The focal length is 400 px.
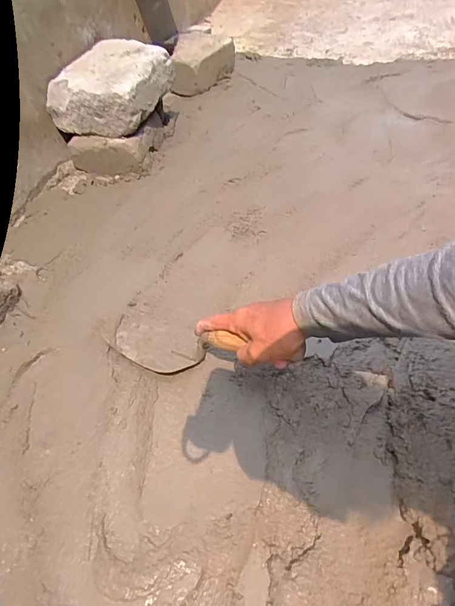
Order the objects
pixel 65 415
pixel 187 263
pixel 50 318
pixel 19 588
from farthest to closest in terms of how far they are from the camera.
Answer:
pixel 187 263 > pixel 50 318 > pixel 65 415 > pixel 19 588

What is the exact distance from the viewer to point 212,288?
2.125 feet

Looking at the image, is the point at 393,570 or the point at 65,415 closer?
the point at 393,570

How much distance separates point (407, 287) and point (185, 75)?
43.61 inches

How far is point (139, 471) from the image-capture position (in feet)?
1.495

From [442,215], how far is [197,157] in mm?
524

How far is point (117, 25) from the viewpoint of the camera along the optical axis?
111.8cm

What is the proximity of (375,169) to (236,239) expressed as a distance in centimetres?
37.7

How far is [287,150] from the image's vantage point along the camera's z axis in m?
0.955

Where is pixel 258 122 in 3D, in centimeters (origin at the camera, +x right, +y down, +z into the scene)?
(8.2, -47.8, 105.6)

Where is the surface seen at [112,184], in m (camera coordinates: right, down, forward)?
(-0.254, -0.262, 0.883)

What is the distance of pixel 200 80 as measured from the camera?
3.897 feet

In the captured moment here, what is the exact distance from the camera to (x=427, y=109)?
103.2 cm

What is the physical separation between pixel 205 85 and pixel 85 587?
125.8 centimetres

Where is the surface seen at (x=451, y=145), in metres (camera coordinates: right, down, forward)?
(0.516, -0.362, 0.922)

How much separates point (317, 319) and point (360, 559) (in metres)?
0.242

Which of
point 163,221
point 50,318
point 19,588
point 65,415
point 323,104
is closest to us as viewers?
point 19,588

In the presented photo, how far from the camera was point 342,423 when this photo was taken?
0.493 meters

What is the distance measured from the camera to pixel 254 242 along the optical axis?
2.354ft

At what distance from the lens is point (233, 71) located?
131.3 centimetres

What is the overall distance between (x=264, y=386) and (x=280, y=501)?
138mm

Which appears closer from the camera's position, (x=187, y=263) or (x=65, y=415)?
(x=65, y=415)

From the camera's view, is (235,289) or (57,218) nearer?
(235,289)
